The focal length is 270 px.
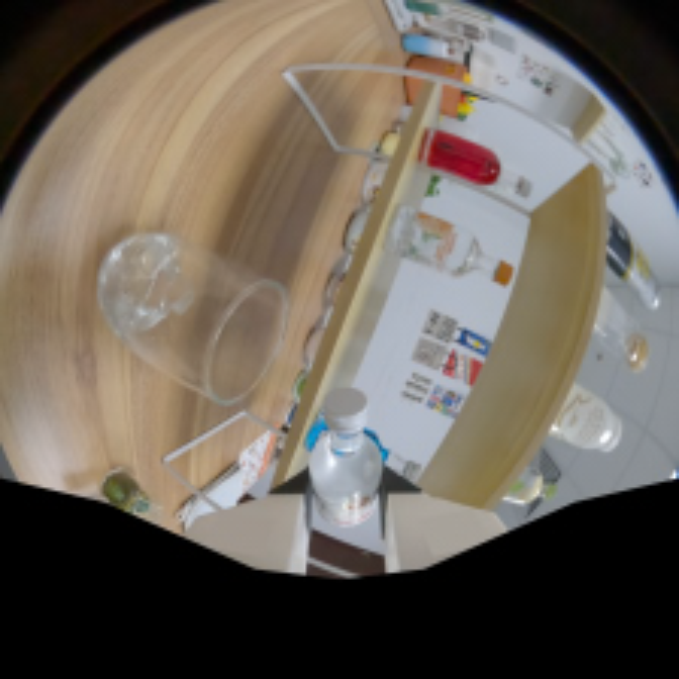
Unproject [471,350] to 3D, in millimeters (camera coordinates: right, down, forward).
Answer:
(999, 67, 1840)

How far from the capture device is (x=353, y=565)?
203.9cm

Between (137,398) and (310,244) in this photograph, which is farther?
(310,244)

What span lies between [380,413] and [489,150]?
2092 millimetres

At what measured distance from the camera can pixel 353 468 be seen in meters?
0.101

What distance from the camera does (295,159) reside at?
27.3 cm

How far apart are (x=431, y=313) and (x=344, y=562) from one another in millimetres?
2626

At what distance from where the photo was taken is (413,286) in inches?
74.60

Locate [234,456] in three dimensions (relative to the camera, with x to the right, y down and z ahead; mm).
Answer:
(-213, 234, 475)

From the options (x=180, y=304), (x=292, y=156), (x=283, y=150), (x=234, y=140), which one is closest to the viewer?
(x=180, y=304)

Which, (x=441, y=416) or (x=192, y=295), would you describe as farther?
(x=441, y=416)

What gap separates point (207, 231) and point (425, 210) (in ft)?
6.460

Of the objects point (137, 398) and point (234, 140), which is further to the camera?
point (137, 398)

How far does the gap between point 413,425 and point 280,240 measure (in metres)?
2.002

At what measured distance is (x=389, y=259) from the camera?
9.29 inches

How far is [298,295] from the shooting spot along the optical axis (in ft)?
1.544

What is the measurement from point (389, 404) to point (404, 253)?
1998 millimetres

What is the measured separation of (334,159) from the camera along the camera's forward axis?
0.355m

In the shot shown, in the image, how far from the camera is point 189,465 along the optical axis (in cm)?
31.9

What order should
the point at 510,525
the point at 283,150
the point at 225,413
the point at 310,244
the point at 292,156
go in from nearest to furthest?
1. the point at 283,150
2. the point at 292,156
3. the point at 225,413
4. the point at 310,244
5. the point at 510,525

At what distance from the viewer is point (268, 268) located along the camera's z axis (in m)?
0.341

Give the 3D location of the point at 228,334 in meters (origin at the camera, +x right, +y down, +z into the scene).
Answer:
(-0.066, -0.004, 0.149)

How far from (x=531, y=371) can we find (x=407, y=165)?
0.194m
